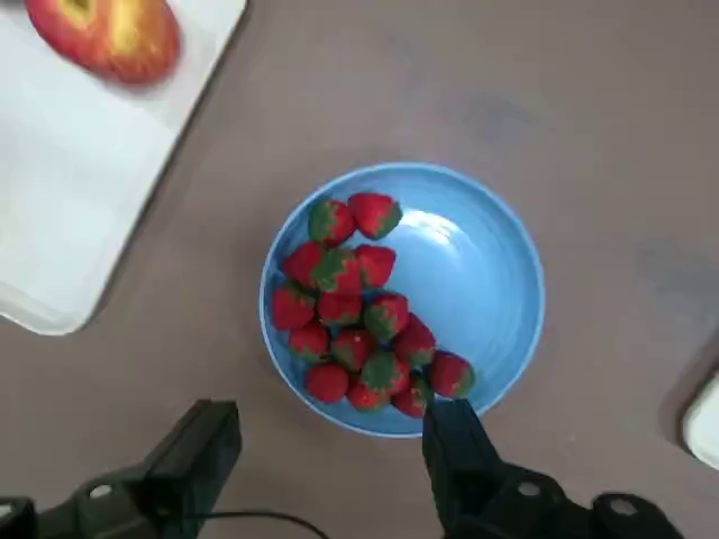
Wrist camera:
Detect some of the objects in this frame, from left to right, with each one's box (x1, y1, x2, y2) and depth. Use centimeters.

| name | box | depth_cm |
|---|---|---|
| white tray | [0, 0, 246, 335] | 30.6 |
| red apple | [26, 0, 181, 83] | 24.3 |
| blue bowl | [258, 163, 545, 438] | 32.0 |
| red strawberry | [273, 281, 316, 330] | 29.5 |
| red strawberry | [281, 241, 325, 287] | 29.3 |
| red strawberry | [289, 320, 329, 364] | 30.3 |
| red strawberry | [304, 364, 349, 404] | 30.8 |
| red strawberry | [309, 198, 356, 247] | 28.0 |
| red strawberry | [312, 247, 362, 293] | 26.5 |
| red strawberry | [317, 293, 363, 326] | 29.5 |
| red strawberry | [331, 329, 376, 372] | 30.1 |
| red strawberry | [347, 376, 390, 412] | 30.8 |
| red strawberry | [348, 192, 402, 239] | 28.4 |
| red strawberry | [354, 245, 397, 289] | 29.1 |
| red strawberry | [361, 351, 409, 395] | 28.9 |
| red strawberry | [363, 293, 409, 342] | 29.2 |
| red strawberry | [392, 313, 436, 367] | 30.2 |
| red strawberry | [392, 373, 434, 418] | 31.0 |
| red strawberry | [429, 351, 475, 398] | 31.0 |

